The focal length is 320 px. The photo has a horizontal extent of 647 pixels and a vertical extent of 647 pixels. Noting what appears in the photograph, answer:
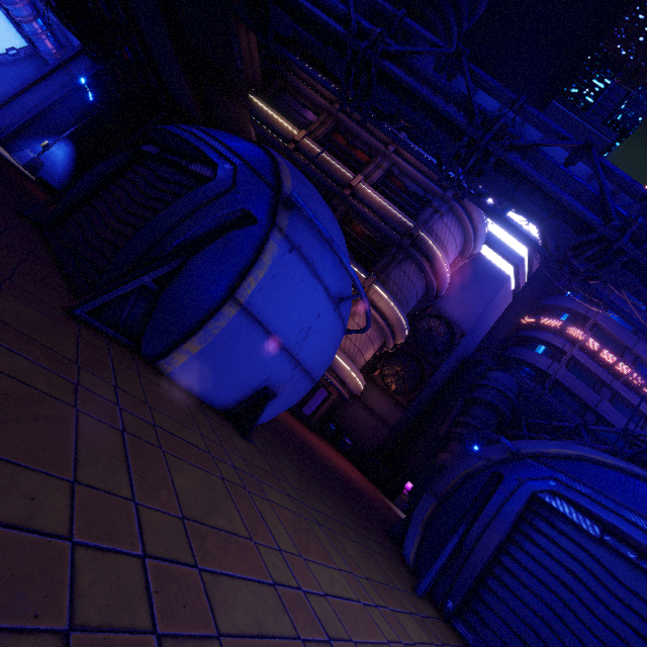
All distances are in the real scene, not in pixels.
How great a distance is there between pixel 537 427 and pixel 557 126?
22760 millimetres

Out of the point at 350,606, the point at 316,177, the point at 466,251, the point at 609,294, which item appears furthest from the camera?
the point at 609,294

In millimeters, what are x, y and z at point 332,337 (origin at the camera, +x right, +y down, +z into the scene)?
(194, 309, 7316)

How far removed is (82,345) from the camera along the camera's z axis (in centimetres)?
387

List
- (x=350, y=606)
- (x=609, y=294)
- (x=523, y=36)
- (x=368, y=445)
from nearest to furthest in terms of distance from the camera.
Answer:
1. (x=350, y=606)
2. (x=368, y=445)
3. (x=609, y=294)
4. (x=523, y=36)

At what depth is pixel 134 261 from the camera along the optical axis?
5098mm

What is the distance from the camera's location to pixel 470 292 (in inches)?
1159

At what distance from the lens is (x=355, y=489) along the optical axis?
1234 centimetres

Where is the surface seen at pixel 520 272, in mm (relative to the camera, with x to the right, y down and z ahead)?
(18823, -4887, 30969)

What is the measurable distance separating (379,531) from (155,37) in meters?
23.8

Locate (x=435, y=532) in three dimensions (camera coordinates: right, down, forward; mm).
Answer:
(2567, 4797, 7434)

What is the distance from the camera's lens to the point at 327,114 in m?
22.9

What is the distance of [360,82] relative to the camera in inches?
471

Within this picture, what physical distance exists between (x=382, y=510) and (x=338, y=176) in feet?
62.4

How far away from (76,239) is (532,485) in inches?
425

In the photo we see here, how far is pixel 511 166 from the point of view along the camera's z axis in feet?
36.1

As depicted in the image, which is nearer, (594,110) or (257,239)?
(257,239)

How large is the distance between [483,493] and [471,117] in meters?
10.9

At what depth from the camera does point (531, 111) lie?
10352mm

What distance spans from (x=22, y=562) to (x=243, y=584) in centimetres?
154

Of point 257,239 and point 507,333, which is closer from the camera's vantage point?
point 257,239

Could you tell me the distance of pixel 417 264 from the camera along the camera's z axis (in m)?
21.1

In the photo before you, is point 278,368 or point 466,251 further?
point 466,251
